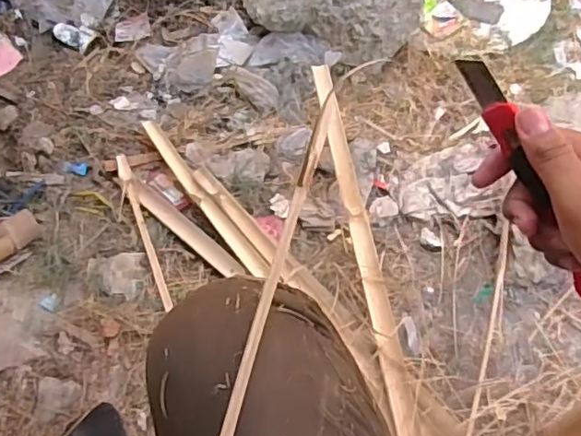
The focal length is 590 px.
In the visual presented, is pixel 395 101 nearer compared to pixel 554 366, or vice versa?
pixel 554 366

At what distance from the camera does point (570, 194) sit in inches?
12.18

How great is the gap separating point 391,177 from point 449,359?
318 millimetres

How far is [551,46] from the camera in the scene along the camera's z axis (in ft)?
3.820

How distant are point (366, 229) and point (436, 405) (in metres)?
0.247

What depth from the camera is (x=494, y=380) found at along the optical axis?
0.816 m

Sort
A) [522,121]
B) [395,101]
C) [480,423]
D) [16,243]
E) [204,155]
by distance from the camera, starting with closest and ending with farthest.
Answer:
1. [522,121]
2. [480,423]
3. [16,243]
4. [204,155]
5. [395,101]

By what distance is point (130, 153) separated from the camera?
39.25 inches

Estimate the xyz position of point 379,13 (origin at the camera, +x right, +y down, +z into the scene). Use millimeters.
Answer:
(156, -364, 1025)

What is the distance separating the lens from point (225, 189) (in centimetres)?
92.2

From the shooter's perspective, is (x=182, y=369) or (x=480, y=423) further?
(x=480, y=423)

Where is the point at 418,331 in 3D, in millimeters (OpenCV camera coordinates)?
(174, 154, 835)

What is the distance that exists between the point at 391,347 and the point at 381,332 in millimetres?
22

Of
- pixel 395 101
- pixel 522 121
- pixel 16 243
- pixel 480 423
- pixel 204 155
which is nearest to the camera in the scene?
pixel 522 121

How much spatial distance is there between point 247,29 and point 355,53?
0.761 feet

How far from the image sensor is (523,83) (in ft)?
3.678

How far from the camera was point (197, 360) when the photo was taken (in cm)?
36.8

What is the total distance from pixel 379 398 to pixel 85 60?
0.831m

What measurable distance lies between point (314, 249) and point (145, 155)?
339mm

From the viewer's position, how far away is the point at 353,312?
84.2 centimetres

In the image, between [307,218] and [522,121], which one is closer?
[522,121]

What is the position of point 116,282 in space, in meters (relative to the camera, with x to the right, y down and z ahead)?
(-0.259, 0.094, 0.863)

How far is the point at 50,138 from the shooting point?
3.237 feet
